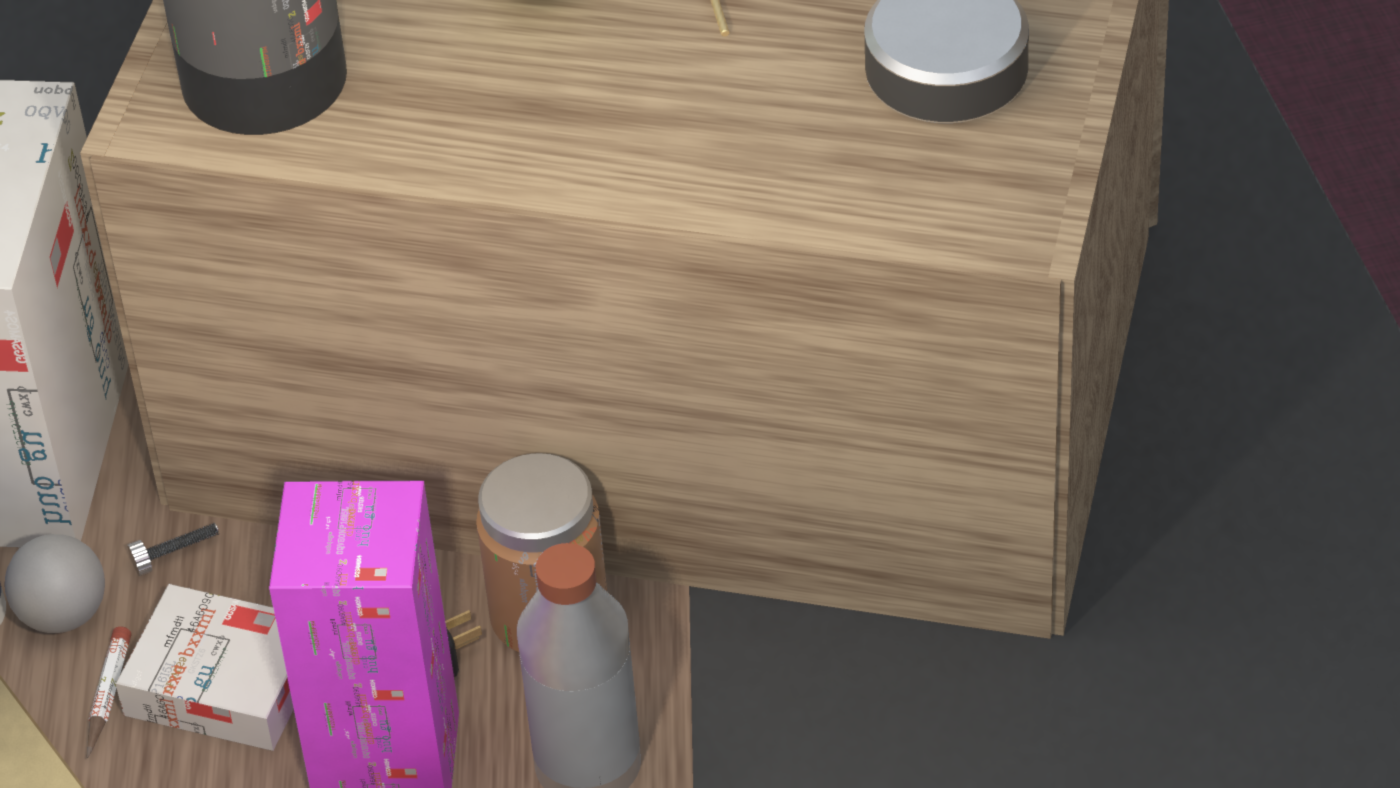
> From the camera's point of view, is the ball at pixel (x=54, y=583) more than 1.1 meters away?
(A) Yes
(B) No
A
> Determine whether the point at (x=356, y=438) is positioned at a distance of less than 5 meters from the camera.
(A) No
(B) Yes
B
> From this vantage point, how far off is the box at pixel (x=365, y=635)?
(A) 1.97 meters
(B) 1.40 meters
A
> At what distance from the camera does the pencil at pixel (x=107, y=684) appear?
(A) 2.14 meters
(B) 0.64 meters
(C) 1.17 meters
A
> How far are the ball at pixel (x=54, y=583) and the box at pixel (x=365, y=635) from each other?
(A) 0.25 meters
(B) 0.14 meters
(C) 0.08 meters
A
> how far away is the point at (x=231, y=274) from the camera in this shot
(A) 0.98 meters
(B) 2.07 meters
B
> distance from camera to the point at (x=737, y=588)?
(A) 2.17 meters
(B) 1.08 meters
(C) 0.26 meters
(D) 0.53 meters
A
